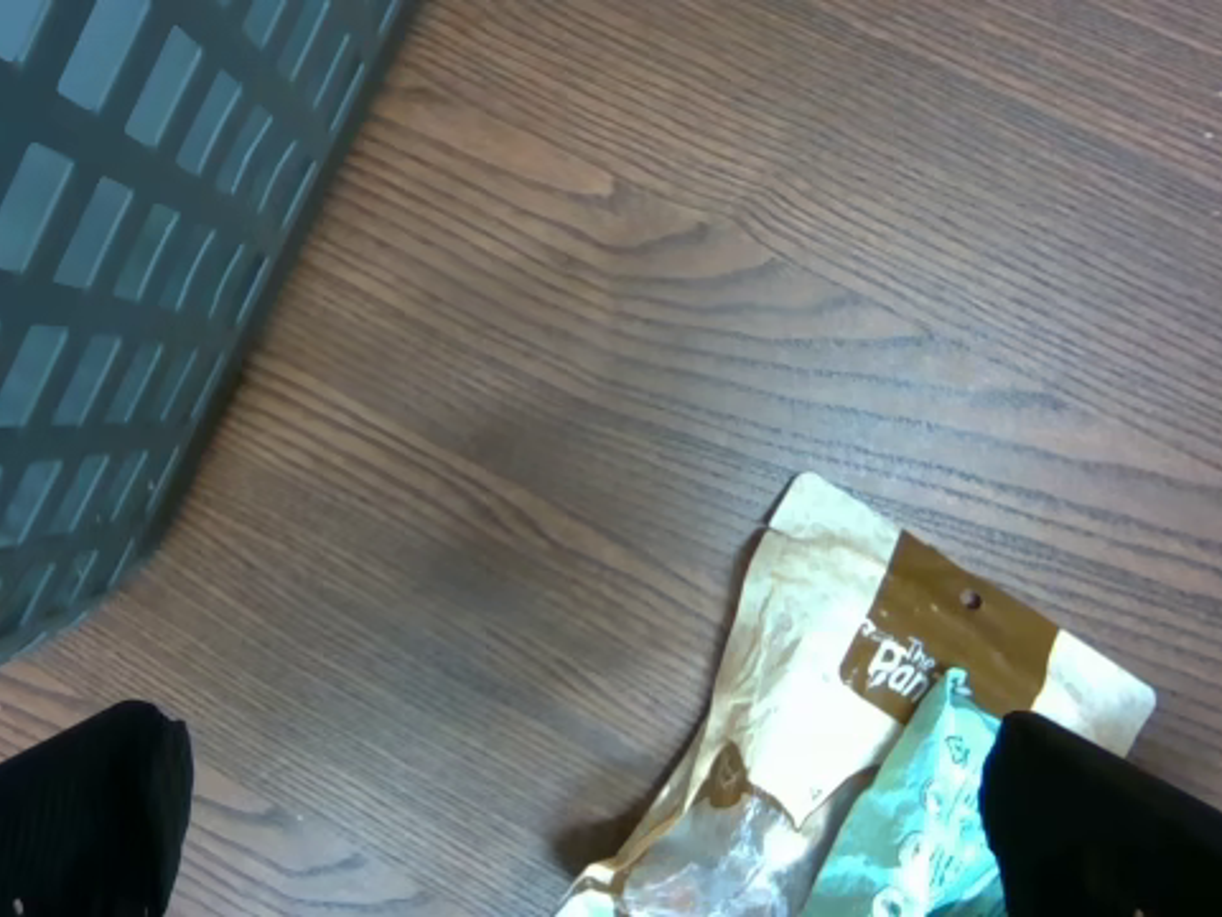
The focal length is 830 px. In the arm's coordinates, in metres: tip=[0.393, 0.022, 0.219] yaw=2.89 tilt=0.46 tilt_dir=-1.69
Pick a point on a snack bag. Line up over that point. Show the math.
Snack bag: at (864, 615)
Where the gripper would land: (608, 549)
Error right in the picture ≈ 0.096 m
Error up in the picture ≈ -0.023 m
Picture right, in the arm's axes = (cos(yaw), sin(yaw)) = (cos(2.89), sin(2.89)) = (-0.969, 0.249)
Picture up, in the arm's axes = (-sin(yaw), cos(yaw)) = (-0.249, -0.969)
Move = error right · picture right + error up · picture up = 0.096 · (-0.969, 0.249) + (-0.023) · (-0.249, -0.969) = (-0.087, 0.046) m
Goal = tip + move = (0.393, 0.022) + (-0.087, 0.046) = (0.306, 0.068) m
Length of the move = √((-0.087)² + 0.046²) = 0.098 m
Lined up already (within 0.02 m)? 0.098 ≥ 0.02, so no
